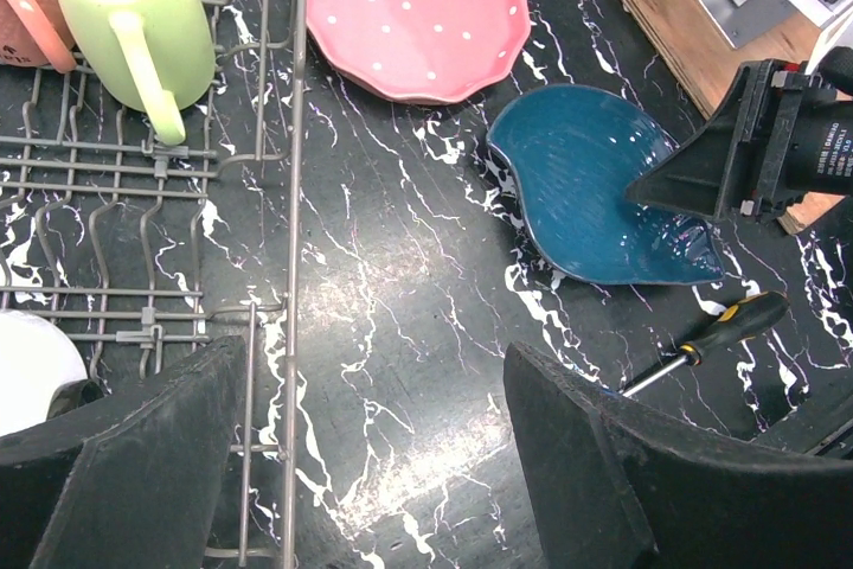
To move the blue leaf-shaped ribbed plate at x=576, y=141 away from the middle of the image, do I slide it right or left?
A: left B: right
B
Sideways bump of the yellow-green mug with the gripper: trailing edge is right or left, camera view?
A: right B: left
A
